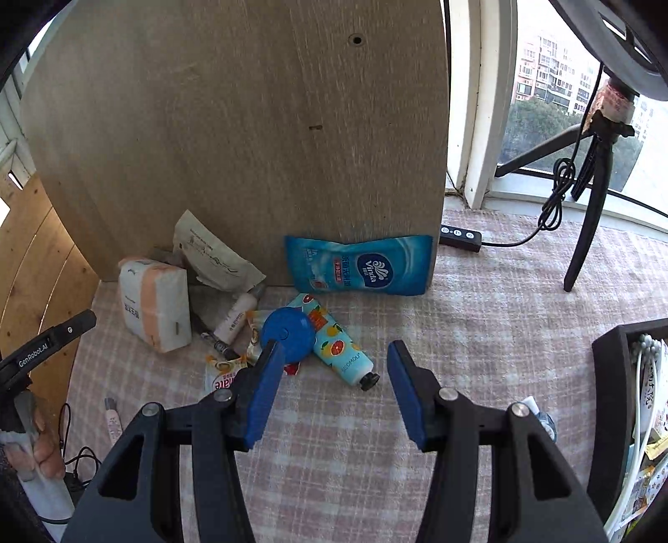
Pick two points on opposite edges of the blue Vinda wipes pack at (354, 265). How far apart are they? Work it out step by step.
Physical size ~ 12.2 cm
Opposite edges: (288, 266), (429, 265)
Apparent size = sqrt((429 - 288)**2 + (266 - 265)**2) = 141 px
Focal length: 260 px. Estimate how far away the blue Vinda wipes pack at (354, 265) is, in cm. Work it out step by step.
Distance from the camera = focal length * physical size / apparent size = 260 * 12.2 / 141 = 22.5 cm
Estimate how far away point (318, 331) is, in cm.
21.9
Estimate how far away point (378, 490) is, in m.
0.149
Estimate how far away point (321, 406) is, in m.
0.195
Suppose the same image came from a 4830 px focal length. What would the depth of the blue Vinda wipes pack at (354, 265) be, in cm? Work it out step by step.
Distance from the camera = focal length * physical size / apparent size = 4830 * 12.2 / 141 = 417.9 cm
